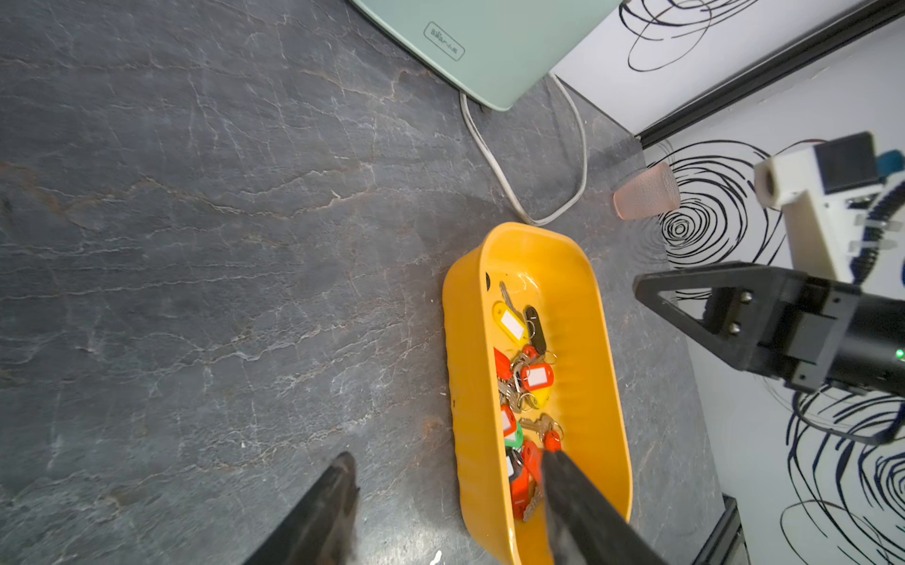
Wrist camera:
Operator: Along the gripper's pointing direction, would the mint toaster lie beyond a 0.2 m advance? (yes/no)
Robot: Yes.
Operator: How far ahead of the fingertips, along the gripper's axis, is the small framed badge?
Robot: 0.277 m.
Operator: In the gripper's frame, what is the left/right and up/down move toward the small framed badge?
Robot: 0.004 m left, 0.143 m up.
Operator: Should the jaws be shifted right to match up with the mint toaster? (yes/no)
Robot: Yes.
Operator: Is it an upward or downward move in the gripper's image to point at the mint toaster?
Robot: Up.
